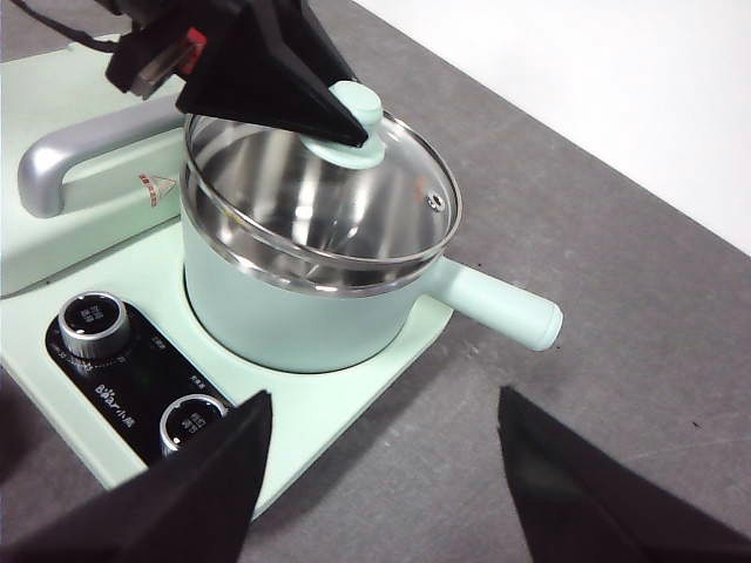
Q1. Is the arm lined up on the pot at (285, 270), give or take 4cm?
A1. nope

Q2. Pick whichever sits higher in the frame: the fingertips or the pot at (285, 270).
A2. the pot at (285, 270)

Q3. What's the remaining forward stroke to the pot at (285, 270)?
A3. 5.3in

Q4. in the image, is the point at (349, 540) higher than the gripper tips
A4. nope

